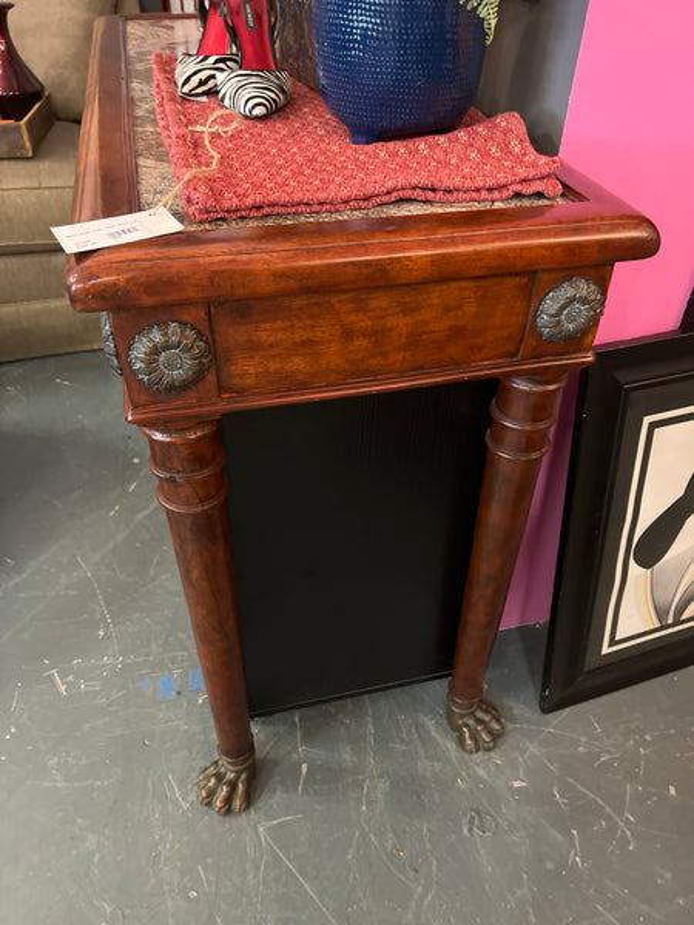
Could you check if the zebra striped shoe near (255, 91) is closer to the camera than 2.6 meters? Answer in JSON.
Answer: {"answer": true}
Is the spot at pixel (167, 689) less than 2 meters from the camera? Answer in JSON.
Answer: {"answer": true}
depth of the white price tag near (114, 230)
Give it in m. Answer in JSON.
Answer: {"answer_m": 0.865}
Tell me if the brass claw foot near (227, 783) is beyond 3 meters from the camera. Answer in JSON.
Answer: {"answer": false}
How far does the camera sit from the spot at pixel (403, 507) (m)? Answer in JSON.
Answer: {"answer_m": 1.254}
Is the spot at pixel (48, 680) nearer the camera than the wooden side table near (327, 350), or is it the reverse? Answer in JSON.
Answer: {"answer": "wooden side table near (327, 350)"}
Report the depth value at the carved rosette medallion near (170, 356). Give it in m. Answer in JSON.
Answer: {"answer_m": 0.878}
